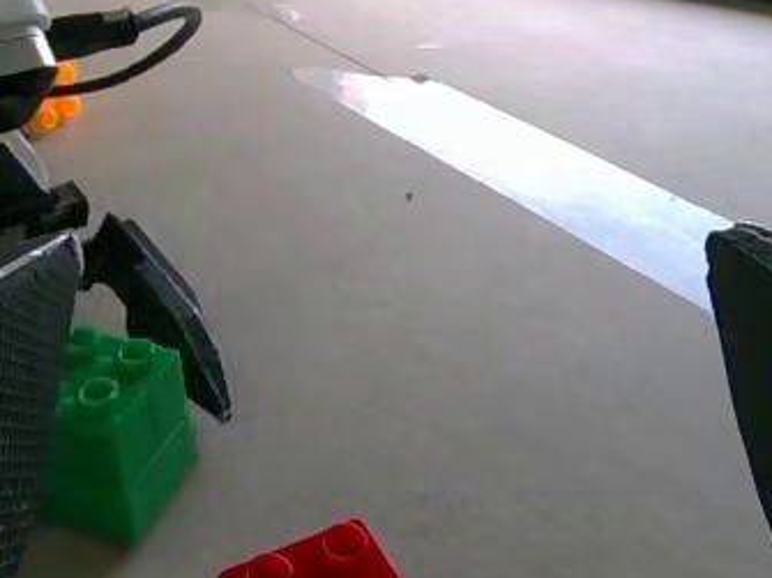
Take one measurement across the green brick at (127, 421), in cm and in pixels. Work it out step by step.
Actual span: about 4.7 cm
Endpoints: (109, 535), (140, 342)
Span in pixels = sqrt((140 - 109)^2 + (535 - 342)^2) = 195 px
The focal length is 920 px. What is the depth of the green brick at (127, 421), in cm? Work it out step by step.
Depth = focal length * actual span / span in pixels = 920 * 4.7 / 195 = 22.2 cm
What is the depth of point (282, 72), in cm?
48.6
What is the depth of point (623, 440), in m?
0.24
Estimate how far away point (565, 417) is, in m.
0.25
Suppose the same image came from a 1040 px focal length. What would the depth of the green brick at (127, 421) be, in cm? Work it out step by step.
Depth = focal length * actual span / span in pixels = 1040 * 4.7 / 195 = 25.1 cm
